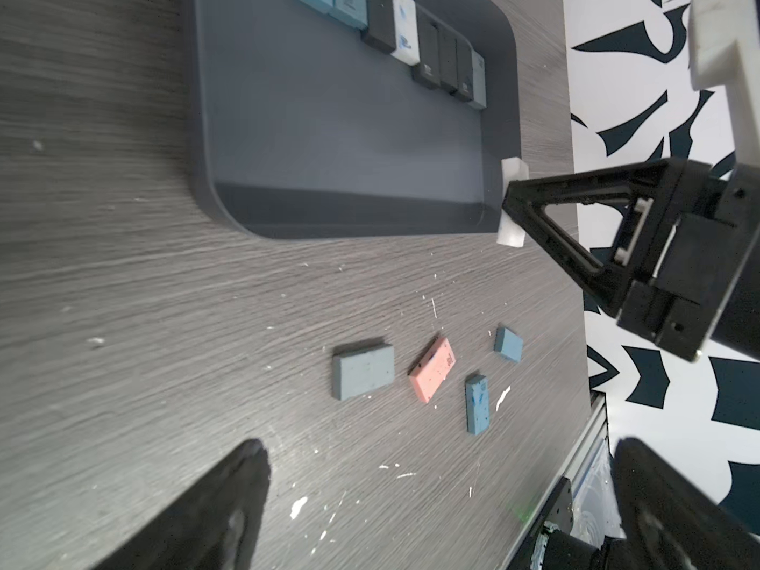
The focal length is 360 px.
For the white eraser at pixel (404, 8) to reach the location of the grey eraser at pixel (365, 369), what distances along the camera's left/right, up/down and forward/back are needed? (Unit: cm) 2.3 cm to the left, 23.9 cm down, 3.1 cm back
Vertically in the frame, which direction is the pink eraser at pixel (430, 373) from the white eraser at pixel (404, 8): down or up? down
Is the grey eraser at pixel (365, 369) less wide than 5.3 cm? yes
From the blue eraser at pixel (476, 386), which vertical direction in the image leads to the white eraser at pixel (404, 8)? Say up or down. up
